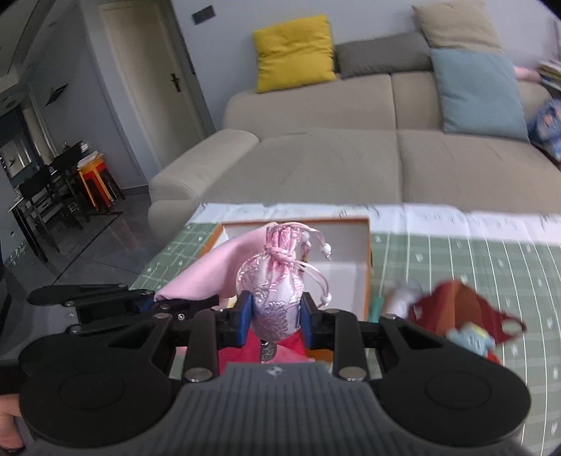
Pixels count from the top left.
is the camera less than 20 cm away from the green tabletop at (456,267)
Reply YES or NO. Answer: NO
What is the distance between the camera and the pink brocade pouch at (277,291)? Reply in plain English. Answer: The distance from the camera to the pink brocade pouch at (277,291) is 13.9 cm.
Tell me the distance from the viewpoint to pixel (474,151). Reply in plain English. Answer: Relative to the camera, pixel (474,151) sits at a depth of 68.4 cm.
Tell me how far into the scene pixel (187,63) sits, measured from the camera. Reply in plain English. Answer: The camera is separated from pixel (187,63) by 235.6 cm.
which one closer to camera, pixel (365,146) or pixel (204,27)? Reply in plain English. Answer: Checking pixel (365,146) against pixel (204,27), the one with less depth is pixel (365,146).
Assess if pixel (396,170) is at a larger distance from the camera than pixel (328,149). Reply YES or NO. Answer: NO
